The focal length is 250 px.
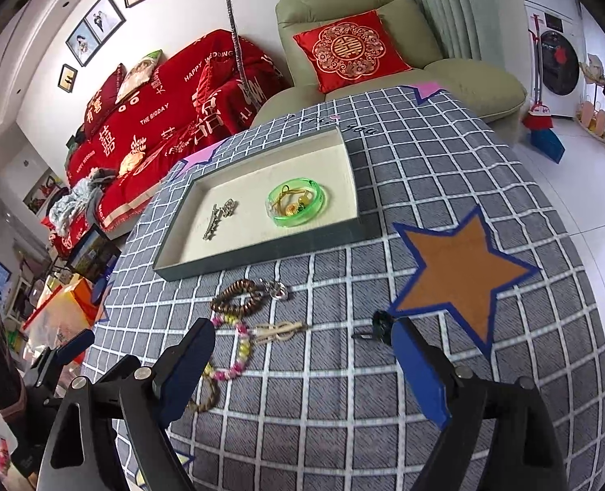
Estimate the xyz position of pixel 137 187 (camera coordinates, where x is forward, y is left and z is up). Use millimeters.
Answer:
(1228, 974, 356)

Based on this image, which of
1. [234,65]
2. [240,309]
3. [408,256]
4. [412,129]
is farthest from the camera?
[234,65]

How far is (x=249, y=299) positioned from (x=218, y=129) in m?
0.930

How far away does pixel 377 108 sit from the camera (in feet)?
1.407

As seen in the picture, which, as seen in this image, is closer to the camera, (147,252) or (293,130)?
(147,252)

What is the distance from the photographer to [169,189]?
56.4 cm

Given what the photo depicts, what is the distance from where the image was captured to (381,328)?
7.09 inches

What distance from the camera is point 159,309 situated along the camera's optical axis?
0.308 metres

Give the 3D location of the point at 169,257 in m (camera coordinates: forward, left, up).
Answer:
(0.345, 0.204, -0.017)

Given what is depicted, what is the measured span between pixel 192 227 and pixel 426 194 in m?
0.351

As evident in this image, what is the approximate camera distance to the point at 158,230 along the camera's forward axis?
450 mm

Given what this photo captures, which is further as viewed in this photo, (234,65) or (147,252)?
(234,65)

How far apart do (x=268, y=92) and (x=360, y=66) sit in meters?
0.569

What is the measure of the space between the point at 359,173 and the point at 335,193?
50 millimetres

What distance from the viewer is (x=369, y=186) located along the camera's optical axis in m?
0.299

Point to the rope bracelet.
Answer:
[207,400]

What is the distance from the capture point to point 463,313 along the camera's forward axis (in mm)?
170

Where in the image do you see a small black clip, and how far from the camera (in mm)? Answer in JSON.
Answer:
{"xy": [376, 327], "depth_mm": 182}

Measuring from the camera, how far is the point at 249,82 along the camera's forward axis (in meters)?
1.044
